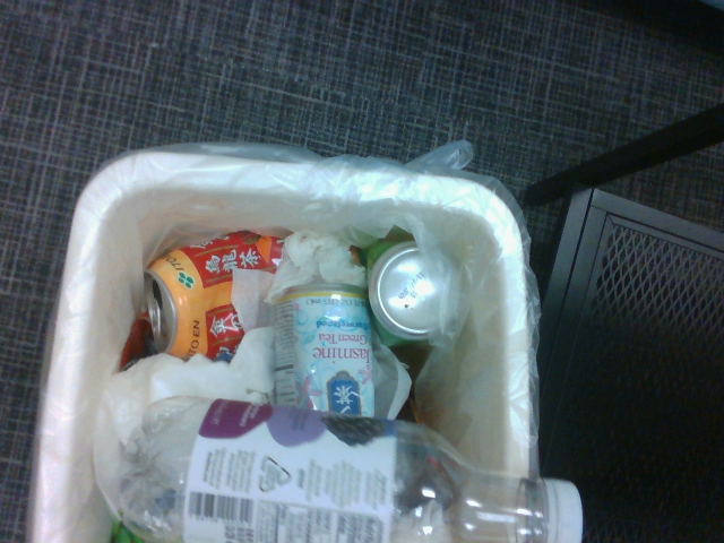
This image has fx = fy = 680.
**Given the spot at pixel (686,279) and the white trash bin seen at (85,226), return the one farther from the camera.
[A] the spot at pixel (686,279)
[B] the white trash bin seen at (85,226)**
A

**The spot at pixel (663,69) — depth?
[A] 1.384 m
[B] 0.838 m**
B

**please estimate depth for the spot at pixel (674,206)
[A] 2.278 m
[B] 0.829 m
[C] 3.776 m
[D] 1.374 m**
B

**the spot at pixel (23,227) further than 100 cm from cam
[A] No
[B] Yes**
A

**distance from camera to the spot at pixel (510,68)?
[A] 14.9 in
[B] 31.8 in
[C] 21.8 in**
B

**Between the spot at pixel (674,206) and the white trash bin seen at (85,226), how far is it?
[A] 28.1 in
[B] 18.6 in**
A

